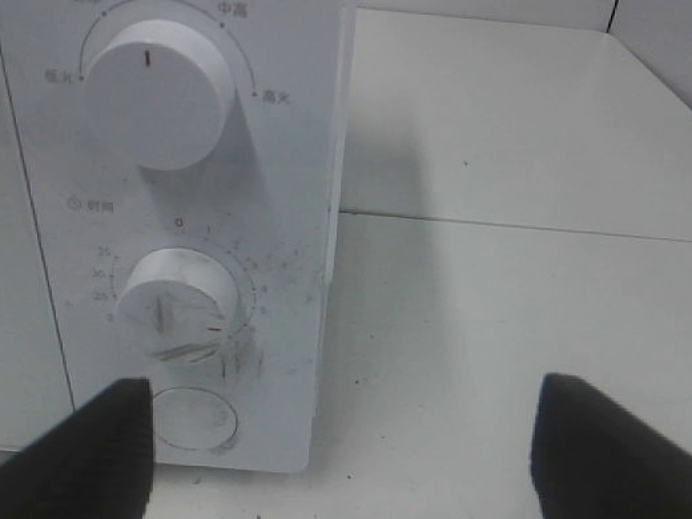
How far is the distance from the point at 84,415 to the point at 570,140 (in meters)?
0.626

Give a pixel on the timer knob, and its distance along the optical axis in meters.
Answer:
(174, 304), 0.210 meters

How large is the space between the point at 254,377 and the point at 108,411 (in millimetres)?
150

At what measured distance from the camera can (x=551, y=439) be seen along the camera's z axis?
113 mm

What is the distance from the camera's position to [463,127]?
25.80 inches

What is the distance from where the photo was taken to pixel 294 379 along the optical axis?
250 millimetres

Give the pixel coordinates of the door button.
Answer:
(192, 421)

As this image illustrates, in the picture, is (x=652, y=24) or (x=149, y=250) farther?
(x=652, y=24)

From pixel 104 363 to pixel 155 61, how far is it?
0.414ft

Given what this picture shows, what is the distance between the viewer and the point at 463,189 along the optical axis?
54.7 cm

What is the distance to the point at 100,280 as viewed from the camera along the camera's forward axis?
226 millimetres

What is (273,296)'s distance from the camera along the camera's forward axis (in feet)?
0.744

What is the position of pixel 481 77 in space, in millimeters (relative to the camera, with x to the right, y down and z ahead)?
(160, -216, 788)

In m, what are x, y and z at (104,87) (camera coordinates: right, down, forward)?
(-0.062, -0.044, 0.172)

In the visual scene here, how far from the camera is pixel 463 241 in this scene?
18.92 inches

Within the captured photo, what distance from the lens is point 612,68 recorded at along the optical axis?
86.5cm

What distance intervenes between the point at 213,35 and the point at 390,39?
2.476 ft

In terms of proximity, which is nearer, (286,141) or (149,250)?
(286,141)
